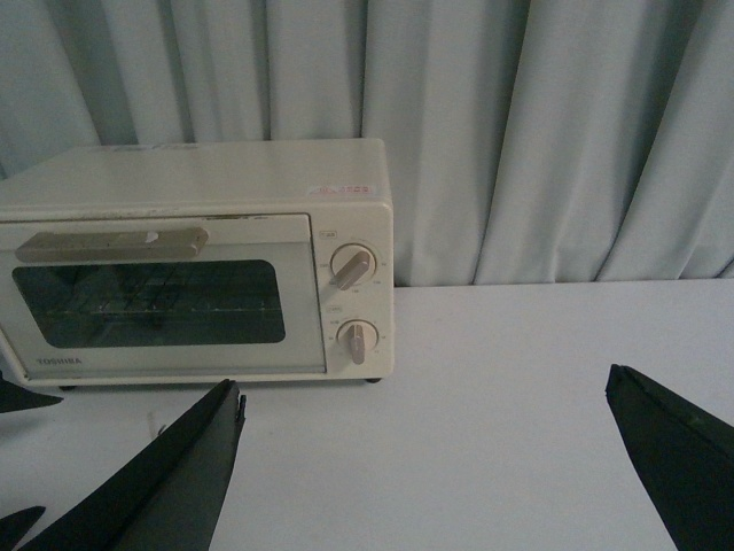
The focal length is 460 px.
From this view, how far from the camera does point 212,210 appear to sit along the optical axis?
340 millimetres

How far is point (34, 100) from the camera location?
479 mm

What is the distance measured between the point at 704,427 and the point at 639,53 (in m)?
0.530

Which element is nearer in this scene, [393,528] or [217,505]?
[217,505]

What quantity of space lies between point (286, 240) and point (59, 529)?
29.7cm

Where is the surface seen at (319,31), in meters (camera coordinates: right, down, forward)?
(-0.048, -0.250, 0.455)

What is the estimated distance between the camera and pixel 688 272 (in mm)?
621

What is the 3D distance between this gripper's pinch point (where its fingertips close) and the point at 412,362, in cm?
40.2

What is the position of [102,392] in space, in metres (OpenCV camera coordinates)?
(-0.269, 0.112, 0.460)

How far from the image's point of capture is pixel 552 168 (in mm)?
520

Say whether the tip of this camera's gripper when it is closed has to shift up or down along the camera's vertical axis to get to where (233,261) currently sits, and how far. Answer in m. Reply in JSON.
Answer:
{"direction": "up", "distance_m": 0.039}

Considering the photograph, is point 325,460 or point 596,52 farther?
point 596,52

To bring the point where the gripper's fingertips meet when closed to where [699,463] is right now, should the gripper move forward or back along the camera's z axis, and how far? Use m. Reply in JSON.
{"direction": "back", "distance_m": 0.025}

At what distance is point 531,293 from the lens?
60.6 cm

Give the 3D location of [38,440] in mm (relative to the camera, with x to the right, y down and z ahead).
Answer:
(-299, 144, 410)

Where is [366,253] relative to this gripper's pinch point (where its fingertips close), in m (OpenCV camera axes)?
(-0.009, -0.044, 0.253)

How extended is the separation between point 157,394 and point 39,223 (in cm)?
19.9

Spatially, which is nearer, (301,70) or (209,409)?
(209,409)

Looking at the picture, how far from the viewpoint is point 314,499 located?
360 millimetres

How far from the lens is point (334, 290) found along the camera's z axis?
14.73 inches

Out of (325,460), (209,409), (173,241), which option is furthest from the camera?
(325,460)

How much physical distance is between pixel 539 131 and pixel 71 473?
555 millimetres

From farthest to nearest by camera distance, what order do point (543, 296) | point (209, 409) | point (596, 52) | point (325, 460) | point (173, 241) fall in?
point (543, 296) → point (596, 52) → point (325, 460) → point (173, 241) → point (209, 409)

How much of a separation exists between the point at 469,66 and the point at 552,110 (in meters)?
0.100

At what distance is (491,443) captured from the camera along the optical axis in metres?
0.403

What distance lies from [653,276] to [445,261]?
0.290 m

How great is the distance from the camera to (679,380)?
0.466 metres
